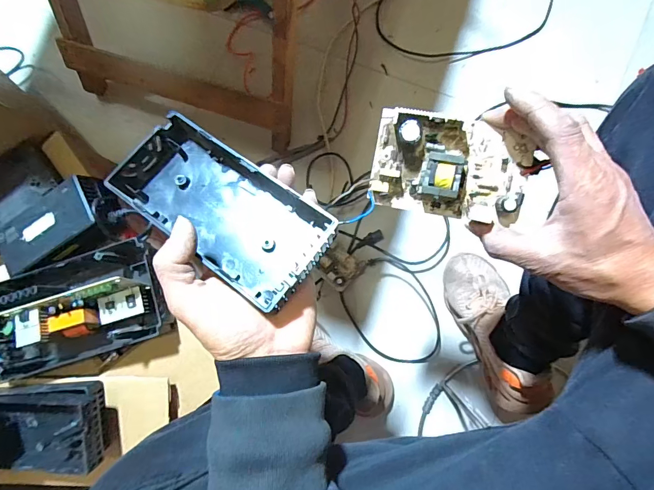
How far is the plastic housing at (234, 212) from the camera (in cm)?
30.4
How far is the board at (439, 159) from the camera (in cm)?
31.1
